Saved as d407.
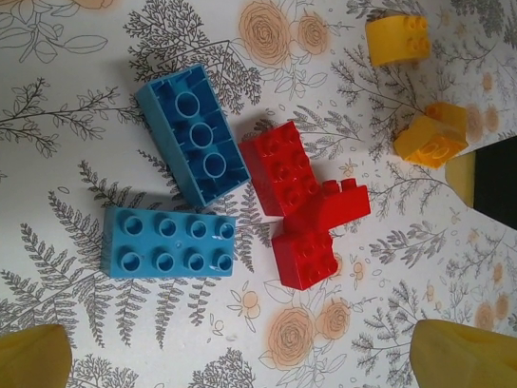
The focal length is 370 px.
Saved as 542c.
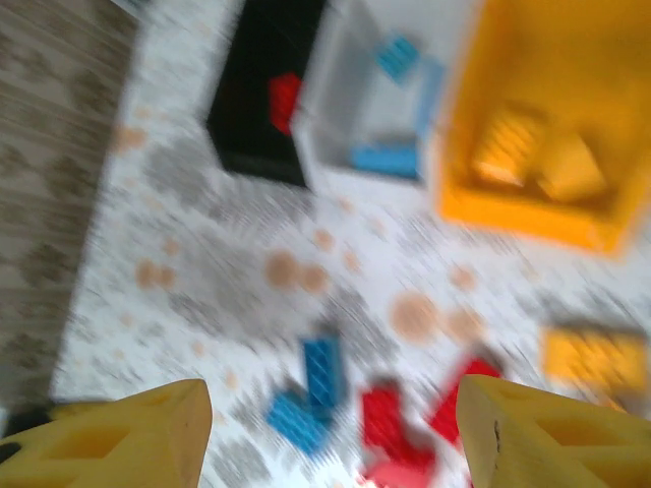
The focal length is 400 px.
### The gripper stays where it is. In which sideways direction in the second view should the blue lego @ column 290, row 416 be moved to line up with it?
right

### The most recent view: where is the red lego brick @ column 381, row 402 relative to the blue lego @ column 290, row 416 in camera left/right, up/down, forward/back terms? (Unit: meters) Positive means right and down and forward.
0.08, -0.03, -0.04

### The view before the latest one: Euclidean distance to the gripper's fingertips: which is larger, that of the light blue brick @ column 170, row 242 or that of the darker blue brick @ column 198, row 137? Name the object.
darker blue brick

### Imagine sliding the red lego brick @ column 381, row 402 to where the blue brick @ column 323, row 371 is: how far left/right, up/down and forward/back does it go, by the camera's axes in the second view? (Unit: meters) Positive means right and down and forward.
-0.05, -0.02, 0.03

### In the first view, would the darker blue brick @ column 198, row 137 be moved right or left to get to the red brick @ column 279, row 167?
right

